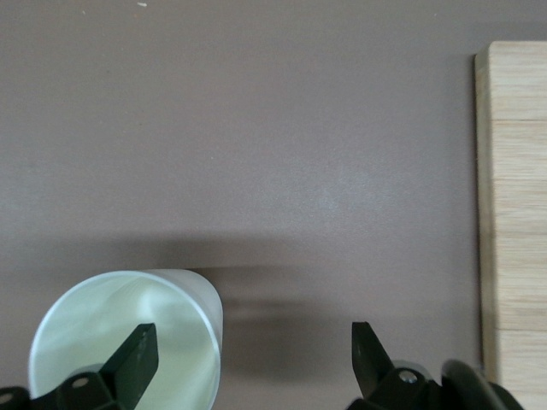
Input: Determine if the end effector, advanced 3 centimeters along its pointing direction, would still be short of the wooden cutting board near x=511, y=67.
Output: Yep.
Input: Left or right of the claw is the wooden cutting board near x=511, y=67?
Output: Right.
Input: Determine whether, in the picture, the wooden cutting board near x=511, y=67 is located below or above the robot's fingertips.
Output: Above.
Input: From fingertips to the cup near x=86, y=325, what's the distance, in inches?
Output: 3.1 inches.
